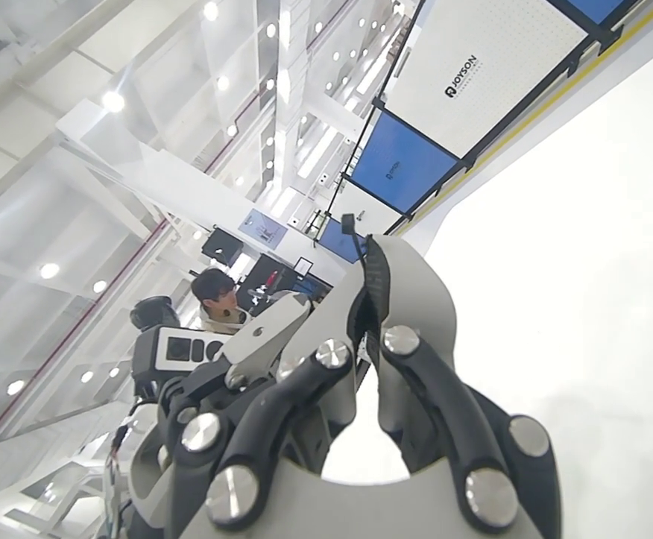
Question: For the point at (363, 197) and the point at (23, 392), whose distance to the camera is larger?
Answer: the point at (23, 392)

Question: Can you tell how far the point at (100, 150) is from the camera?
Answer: about 3.34 m

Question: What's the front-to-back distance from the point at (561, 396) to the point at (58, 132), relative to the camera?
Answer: about 2.94 m

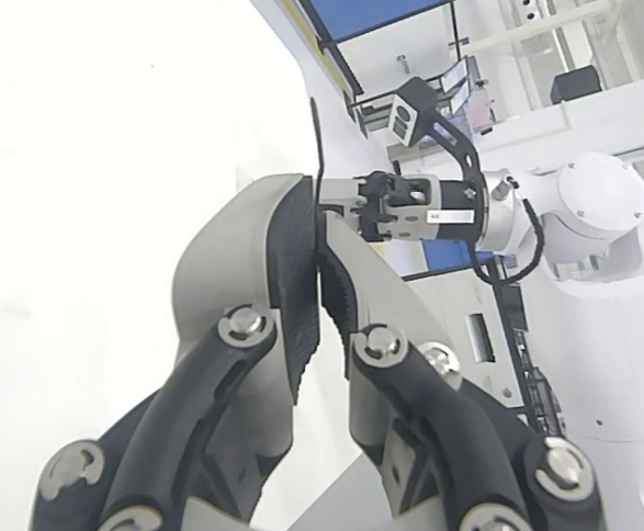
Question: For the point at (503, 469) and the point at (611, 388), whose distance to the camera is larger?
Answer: the point at (611, 388)

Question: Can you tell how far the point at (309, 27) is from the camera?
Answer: about 2.70 m

